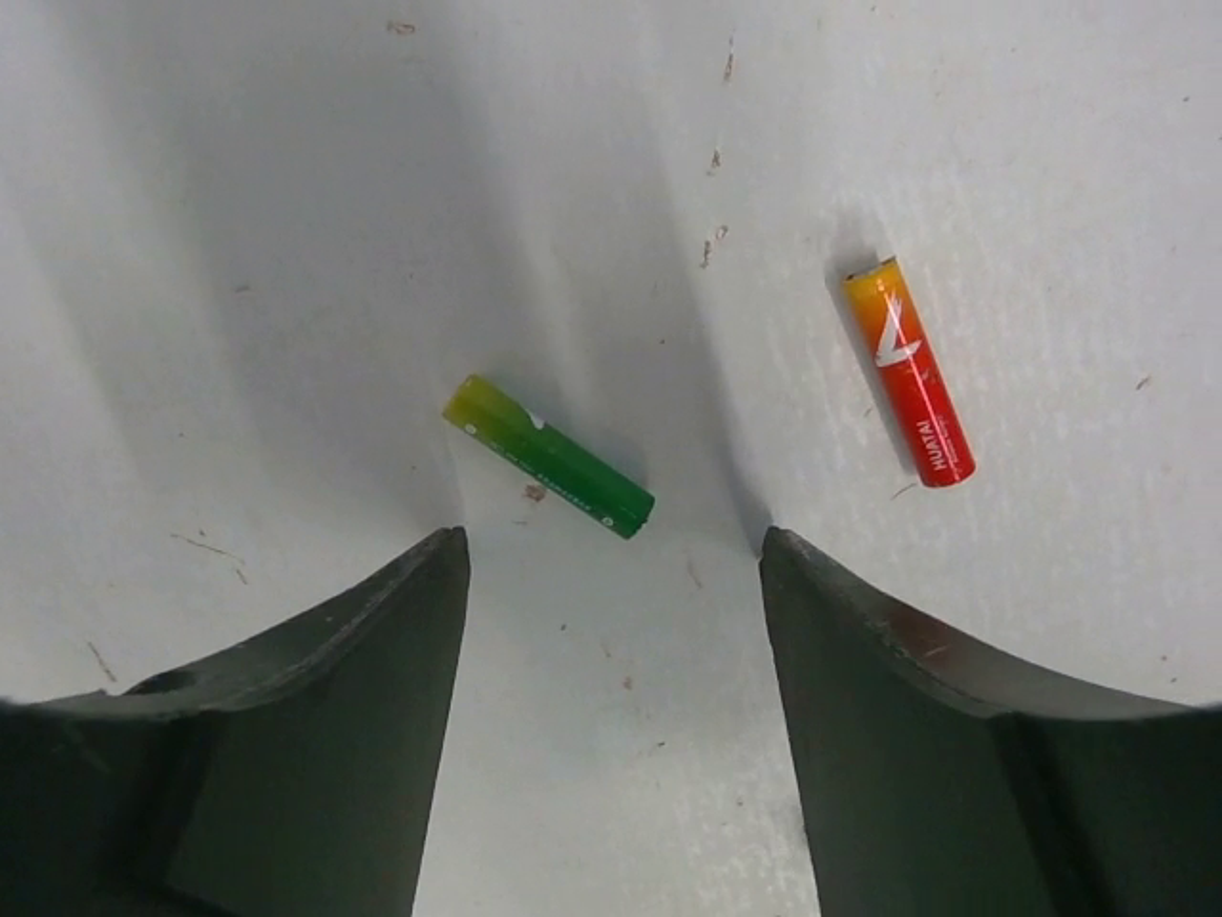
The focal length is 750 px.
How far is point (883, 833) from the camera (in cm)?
8.3
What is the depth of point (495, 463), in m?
0.148
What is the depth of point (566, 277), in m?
0.138
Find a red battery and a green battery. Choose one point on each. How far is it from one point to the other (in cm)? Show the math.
Red battery: pixel (881, 297), depth ≈ 13.0 cm
Green battery: pixel (482, 409), depth ≈ 14.2 cm
Difference in the image plane ≈ 7.4 cm
Depth difference = 14.2 - 13.0 = 1.2 cm
Distance = √(difference in the image plane² + depth difference²) = √(7.4² + 1.2²) = 7.5 cm
